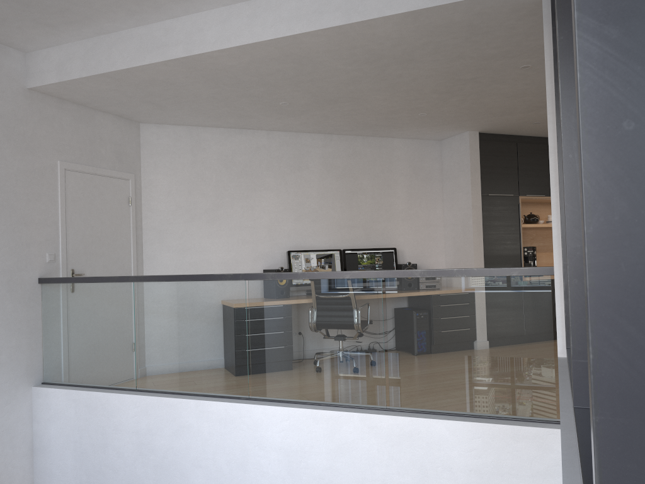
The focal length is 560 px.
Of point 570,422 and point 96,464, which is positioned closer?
point 570,422

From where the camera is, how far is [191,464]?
4032 mm

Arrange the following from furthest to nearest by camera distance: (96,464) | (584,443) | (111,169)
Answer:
(111,169) > (96,464) > (584,443)

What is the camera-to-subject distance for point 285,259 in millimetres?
6576

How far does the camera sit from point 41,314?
4.76m

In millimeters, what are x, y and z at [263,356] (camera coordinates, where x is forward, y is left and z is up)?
(3932, 415, -805)

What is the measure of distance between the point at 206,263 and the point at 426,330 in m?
3.36

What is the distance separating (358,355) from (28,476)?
3.04 meters

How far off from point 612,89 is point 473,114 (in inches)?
221

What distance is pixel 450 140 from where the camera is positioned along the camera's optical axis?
286 inches

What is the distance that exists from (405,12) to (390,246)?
3.96 m

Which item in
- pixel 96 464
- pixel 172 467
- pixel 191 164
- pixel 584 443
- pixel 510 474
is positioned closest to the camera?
pixel 584 443

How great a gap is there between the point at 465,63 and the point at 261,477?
3.46 metres

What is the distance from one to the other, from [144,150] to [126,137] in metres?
0.27

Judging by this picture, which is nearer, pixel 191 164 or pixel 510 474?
pixel 510 474

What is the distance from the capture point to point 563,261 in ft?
10.0

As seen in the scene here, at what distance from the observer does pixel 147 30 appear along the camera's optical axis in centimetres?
423

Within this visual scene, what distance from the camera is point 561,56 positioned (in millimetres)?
1930

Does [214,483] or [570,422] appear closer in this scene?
[570,422]

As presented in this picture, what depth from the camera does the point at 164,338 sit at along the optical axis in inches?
168

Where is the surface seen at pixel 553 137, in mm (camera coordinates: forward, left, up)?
(3131, -1294, 588)

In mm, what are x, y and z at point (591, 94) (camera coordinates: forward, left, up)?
(776, -374, 205)

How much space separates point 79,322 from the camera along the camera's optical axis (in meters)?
4.59
